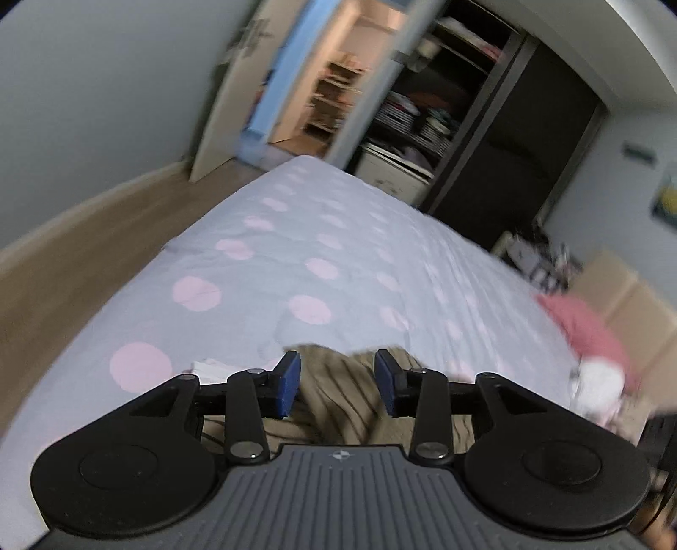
[request] Depth-wise, pixel column 245, row 203 or the pink pillow: which comes first? It may not be in the frame, in which case answer absent.
[reply] pixel column 245, row 203
[request] Ranking pixel column 409, row 43 and pixel column 433, row 164 by distance from the camera, which comes out farther?
[reply] pixel column 433, row 164
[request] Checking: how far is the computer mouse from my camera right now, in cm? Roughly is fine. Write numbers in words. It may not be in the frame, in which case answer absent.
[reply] absent
[request] Is pixel column 130, row 372 more than 20 centimetres from where the picture was taken?
[reply] yes
